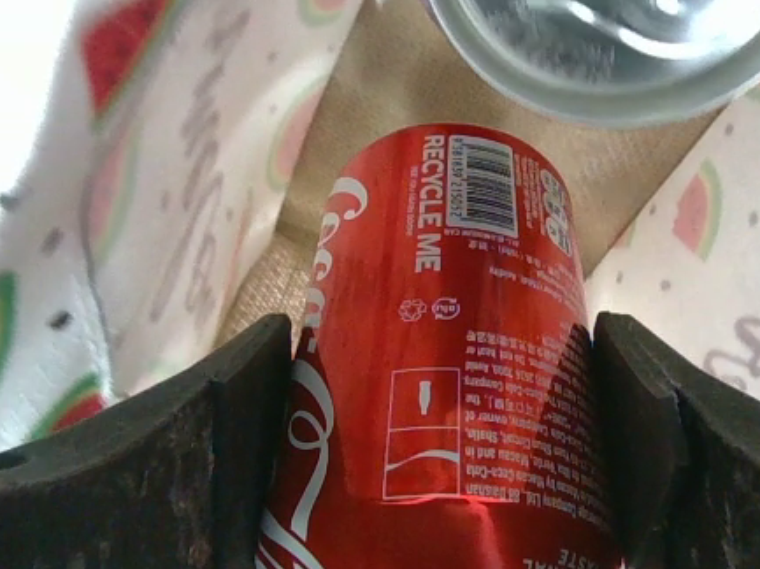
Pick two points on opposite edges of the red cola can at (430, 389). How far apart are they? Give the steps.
True span ≈ 5.3 cm
Edge pixels: (290, 389), (590, 389)
Span in pixels = 590 − 290 = 300 px
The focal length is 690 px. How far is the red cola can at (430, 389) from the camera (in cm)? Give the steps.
Depth = focal length × true span ÷ span in pixels = 690 × 5.3 ÷ 300 = 12.2 cm
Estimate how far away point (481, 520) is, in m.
0.10
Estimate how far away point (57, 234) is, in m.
0.10
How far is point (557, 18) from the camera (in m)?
0.09
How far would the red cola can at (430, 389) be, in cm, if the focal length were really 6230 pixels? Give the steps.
Depth = focal length × true span ÷ span in pixels = 6230 × 5.3 ÷ 300 = 110.1 cm
